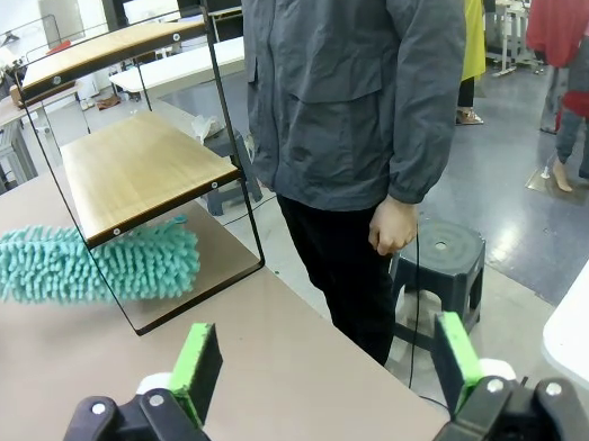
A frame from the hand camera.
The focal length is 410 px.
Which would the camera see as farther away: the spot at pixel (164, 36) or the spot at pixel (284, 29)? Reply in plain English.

That would be the spot at pixel (284, 29).

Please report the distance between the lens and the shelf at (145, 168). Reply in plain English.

That's 54.2 centimeters.

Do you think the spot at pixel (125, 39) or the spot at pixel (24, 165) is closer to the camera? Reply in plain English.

I'd say the spot at pixel (125, 39).

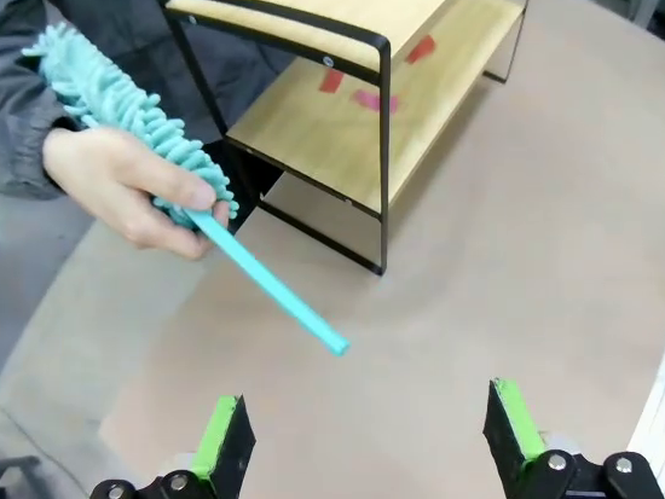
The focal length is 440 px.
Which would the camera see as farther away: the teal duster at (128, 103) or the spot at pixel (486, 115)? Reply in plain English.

That would be the spot at pixel (486, 115).

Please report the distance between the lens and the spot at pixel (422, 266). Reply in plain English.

That's 55.0 centimeters.

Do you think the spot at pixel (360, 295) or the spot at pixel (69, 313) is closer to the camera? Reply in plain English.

I'd say the spot at pixel (360, 295).

